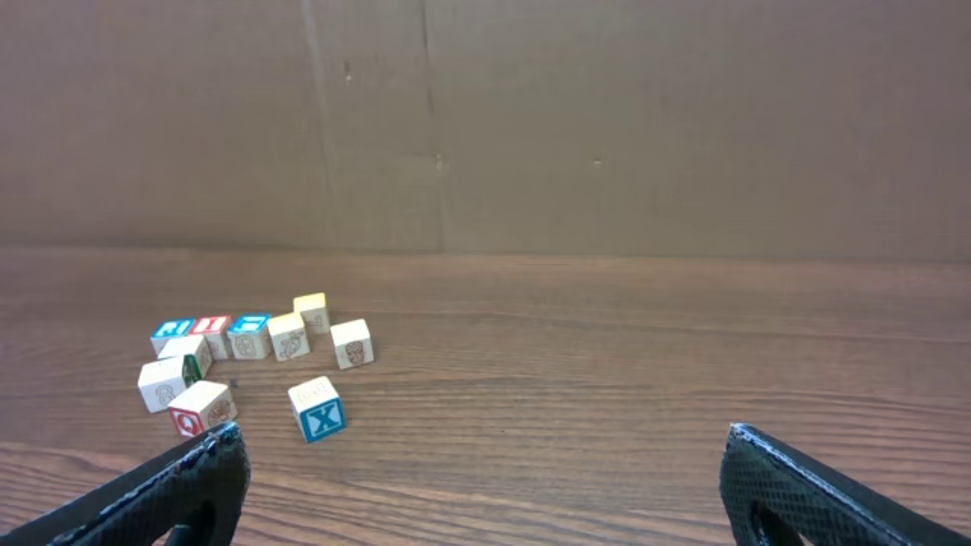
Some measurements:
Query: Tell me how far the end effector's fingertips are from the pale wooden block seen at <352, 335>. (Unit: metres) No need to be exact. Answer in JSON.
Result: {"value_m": 0.35}
